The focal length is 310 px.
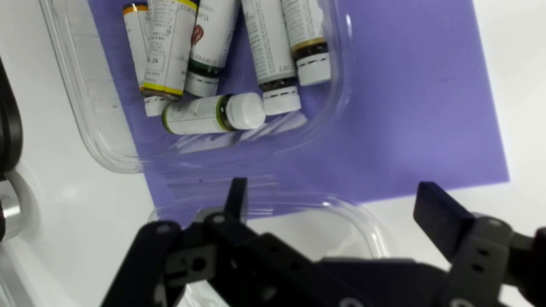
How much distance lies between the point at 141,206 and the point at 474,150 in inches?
10.49

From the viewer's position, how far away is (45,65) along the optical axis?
0.31 metres

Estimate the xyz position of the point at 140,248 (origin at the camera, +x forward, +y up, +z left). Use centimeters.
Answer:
(9.8, -2.9, 4.2)

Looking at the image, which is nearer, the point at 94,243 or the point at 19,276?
the point at 94,243

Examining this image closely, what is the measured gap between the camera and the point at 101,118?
11.39 inches

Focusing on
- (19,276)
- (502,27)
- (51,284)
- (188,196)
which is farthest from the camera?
(19,276)

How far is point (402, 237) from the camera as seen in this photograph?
191 millimetres

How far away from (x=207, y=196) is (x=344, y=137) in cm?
12.2

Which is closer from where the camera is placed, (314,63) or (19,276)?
(314,63)

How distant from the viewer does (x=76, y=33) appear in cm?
28.0

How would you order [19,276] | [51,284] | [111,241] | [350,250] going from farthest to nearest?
[19,276] → [51,284] → [111,241] → [350,250]

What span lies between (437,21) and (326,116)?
0.07 m

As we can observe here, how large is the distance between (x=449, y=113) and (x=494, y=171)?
0.123 feet

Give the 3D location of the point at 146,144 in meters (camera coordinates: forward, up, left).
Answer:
(0.270, 0.009, 0.110)

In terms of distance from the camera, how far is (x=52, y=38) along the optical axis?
297 millimetres

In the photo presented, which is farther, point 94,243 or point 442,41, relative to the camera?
point 94,243

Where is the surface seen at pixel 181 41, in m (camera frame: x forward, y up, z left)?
(0.189, 0.069, 0.056)

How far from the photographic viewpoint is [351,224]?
0.20 m

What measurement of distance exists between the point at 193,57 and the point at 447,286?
7.07 inches

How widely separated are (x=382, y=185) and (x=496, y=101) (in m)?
0.07

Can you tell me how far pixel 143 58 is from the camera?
0.713 feet

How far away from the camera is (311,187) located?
21.0 centimetres

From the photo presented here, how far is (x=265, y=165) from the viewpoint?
22.2cm
